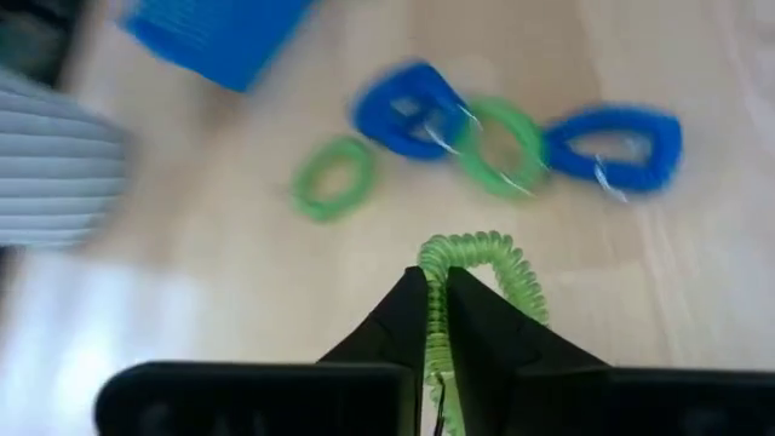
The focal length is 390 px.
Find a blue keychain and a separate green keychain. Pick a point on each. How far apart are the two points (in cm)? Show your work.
Blue keychain: at (638, 177), depth ≈ 15.9 cm
Separate green keychain: at (345, 149), depth ≈ 23.5 cm
Gap across the image ≈ 13.1 cm
Depth gap = 23.5 - 15.9 = 7.6 cm
Straight-line distance = √(gap across the image² + depth gap²) = √(13.1² + 7.6²) = 15.1 cm
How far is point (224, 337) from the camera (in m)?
0.23
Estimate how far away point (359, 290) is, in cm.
20.6
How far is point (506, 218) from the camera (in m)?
0.18
